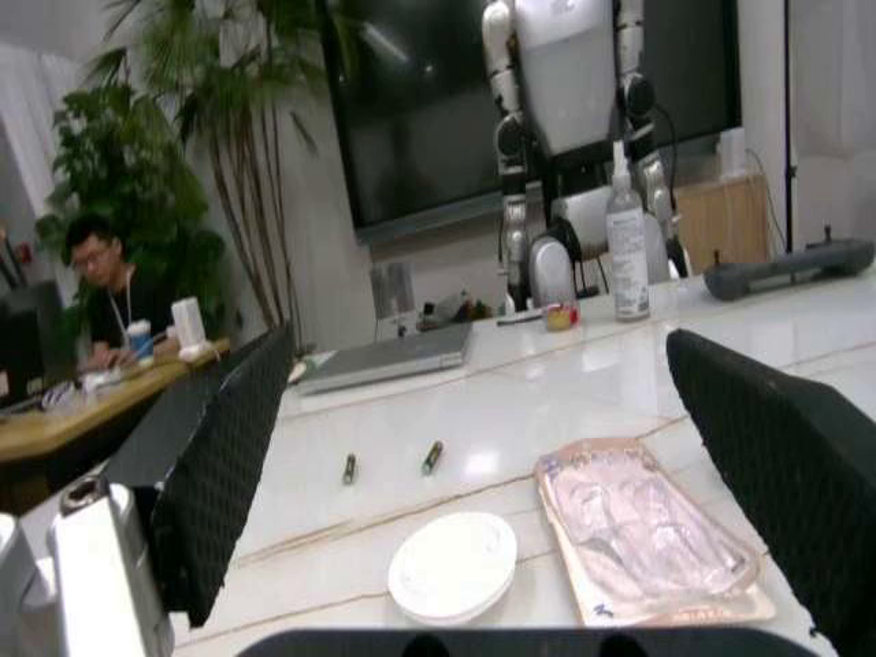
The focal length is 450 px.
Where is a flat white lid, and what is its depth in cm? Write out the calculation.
Pixel: (455, 564)
Endpoints: (398, 604), (512, 531)
Size in the image = √((512 − 398)² + (604 − 531)²) = 135 px
Real size ≈ 9.6 cm
Distance from the camera = focal length × real size ÷ size in the image = 450 × 9.6 ÷ 135 = 32.0 cm
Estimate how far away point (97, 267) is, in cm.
201.0
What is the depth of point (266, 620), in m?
0.345
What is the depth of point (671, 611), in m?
0.264
